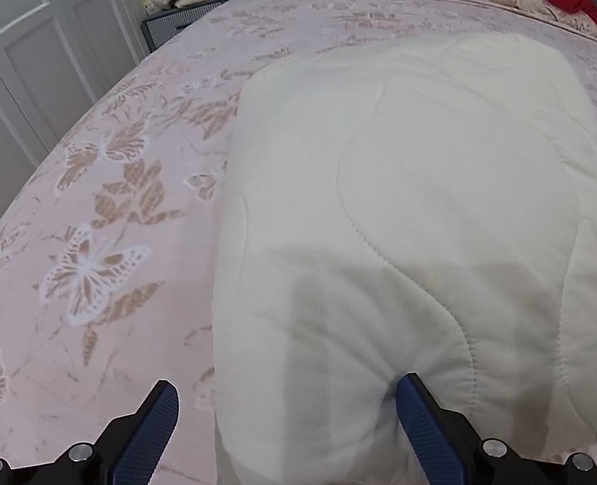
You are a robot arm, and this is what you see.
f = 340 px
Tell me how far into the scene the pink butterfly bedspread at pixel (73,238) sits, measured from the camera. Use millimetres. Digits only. 296
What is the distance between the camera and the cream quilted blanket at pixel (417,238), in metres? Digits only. 0.113
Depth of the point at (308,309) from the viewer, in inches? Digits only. 4.4
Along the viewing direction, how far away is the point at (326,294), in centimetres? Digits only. 11.3
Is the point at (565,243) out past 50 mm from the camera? Yes.
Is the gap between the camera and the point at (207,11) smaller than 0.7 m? No.
